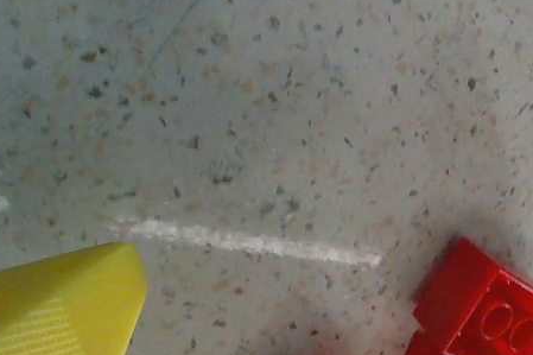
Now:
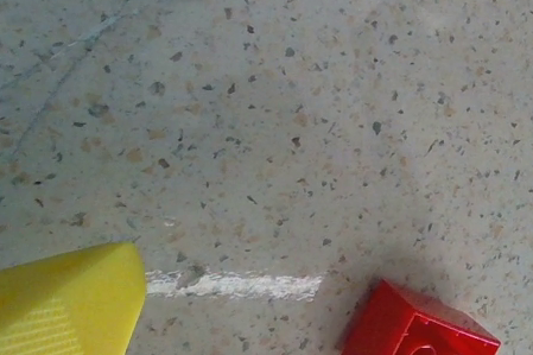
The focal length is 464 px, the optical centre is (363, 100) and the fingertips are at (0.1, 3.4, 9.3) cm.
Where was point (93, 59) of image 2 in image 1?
out of view
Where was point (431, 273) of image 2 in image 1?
[508, 238]
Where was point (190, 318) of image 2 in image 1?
[282, 251]
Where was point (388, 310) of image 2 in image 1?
[466, 267]
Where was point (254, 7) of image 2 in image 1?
out of view
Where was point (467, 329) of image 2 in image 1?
out of view
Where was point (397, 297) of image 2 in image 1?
[478, 253]
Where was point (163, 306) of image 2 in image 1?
[259, 236]
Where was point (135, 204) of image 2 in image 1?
[244, 134]
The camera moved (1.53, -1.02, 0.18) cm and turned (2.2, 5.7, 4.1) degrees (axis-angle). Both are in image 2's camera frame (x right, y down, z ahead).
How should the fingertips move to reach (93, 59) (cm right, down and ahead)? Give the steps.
Same point in image 1: out of view, so can't triangulate
Depth by eye ~ 10.7 cm
Right of the camera = (x - centre x) * depth / focal length = (93 - 363) * 10.7 / 464 = -6.2 cm
Down from the camera = (y - centre y) * depth / focal length = (59 - 100) * 10.7 / 464 = -0.9 cm
From the fingertips = (right, down, depth) - fingertips = (-6.2, -0.9, 10.7) - (0.1, 3.4, 9.3) = (-6.3, -4.3, 1.4) cm
Is that point where the fingertips would close? no
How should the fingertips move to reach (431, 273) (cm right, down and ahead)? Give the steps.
Same point in image 1: (508, 238)
Lens distortion: small
Without the rotation = (508, 238) rotated by (-2.2, -5.7, -4.1) degrees = (470, 245)
Parallax in x = 470 - 431 = 39 px
Pixels from centre = 470 - 363 = 107 px
Depth = (focal length * move right - pixels from centre * move ahead) / parallax = (464 * 1.53 - 107 * 0.18) / 39 = (709.92 - 19.26) / 39 = 690.66 / 39 = 17.7 cm
Right of the camera = (x - centre x) * depth / focal length = (431 - 363) * 17.7 / 464 = 2.6 cm
Down from the camera = (y - centre y) * depth / focal length = (273 - 100) * 17.7 / 464 = 6.6 cm
From the fingertips = (right, down, depth) - fingertips = (2.6, 6.6, 17.7) - (0.1, 3.4, 9.3) = (2.5, 3.2, 8.4) cm
Is that point where the fingertips would close? no
